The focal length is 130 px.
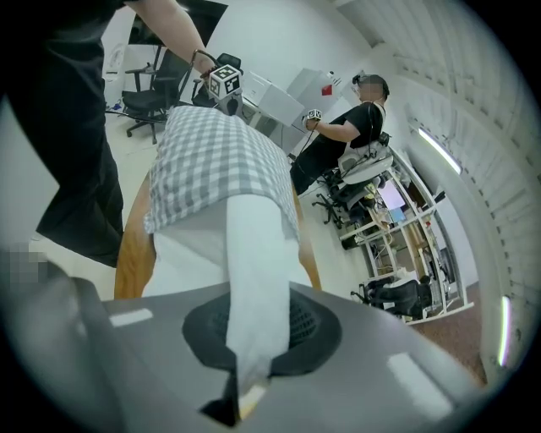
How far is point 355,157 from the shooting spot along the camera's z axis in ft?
3.254

